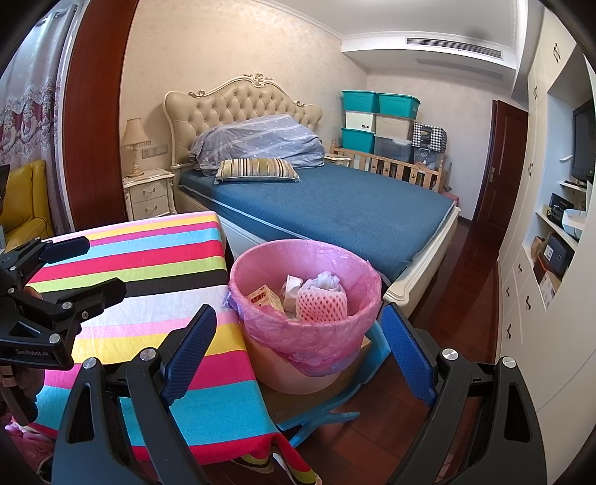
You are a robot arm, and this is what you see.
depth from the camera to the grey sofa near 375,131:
No grey sofa visible
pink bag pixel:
298,347
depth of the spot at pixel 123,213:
0.77 m
